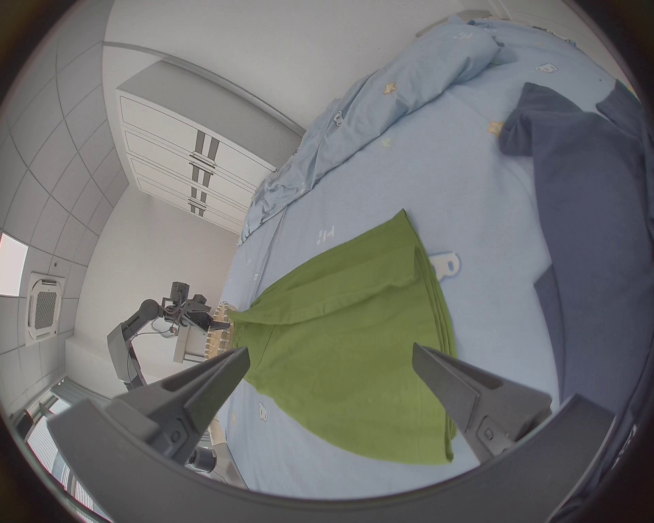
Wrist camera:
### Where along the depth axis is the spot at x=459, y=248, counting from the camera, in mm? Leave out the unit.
153

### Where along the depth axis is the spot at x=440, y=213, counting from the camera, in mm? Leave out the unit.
180

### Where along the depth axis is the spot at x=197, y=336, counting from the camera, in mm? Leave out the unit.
2742

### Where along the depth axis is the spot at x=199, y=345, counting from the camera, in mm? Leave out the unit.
2792

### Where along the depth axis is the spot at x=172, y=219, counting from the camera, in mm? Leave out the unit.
2046

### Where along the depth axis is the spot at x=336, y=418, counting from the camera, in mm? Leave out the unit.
151

